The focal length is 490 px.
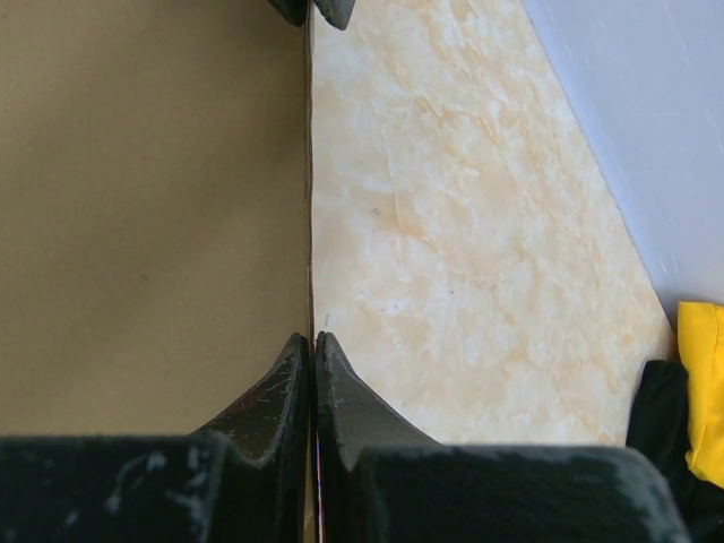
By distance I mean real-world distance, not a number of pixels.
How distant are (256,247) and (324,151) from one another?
0.099 meters

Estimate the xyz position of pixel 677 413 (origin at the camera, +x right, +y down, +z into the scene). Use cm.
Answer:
(30.5, 13.8, 49.2)

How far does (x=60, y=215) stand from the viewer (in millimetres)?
217

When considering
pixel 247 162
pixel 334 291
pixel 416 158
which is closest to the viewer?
pixel 247 162

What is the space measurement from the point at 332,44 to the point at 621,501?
338 mm

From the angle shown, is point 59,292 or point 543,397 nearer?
point 59,292

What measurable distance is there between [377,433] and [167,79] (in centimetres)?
22.6

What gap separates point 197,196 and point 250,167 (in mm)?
31

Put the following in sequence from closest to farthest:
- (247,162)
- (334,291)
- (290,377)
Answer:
(290,377) < (247,162) < (334,291)

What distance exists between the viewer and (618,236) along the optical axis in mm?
516

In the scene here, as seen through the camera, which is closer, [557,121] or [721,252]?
[557,121]

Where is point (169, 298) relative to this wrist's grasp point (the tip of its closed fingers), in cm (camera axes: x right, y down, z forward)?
(-7.9, -0.9, 8.3)

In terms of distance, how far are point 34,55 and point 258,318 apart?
162 millimetres

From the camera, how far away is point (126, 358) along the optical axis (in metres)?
0.223

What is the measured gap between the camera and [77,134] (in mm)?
221

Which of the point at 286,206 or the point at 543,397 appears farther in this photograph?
the point at 543,397

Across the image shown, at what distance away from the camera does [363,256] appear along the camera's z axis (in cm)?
32.5

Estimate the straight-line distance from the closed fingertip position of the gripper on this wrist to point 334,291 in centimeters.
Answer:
16.2

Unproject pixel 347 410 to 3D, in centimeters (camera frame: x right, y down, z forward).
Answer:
(-0.3, 2.5, 8.7)

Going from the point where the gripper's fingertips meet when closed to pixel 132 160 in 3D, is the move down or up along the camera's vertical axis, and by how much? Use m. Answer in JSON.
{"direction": "up", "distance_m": 0.076}

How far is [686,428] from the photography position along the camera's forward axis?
0.491 meters

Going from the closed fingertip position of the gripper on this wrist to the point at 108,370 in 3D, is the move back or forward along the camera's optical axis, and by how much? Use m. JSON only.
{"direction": "forward", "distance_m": 0.072}

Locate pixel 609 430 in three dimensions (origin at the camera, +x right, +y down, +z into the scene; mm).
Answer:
(234, 152, 479)

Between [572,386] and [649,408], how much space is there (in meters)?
0.110

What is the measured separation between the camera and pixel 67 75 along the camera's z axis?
0.221m

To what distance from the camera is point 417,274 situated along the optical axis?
1.157 feet

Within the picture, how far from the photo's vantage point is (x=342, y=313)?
0.312 m
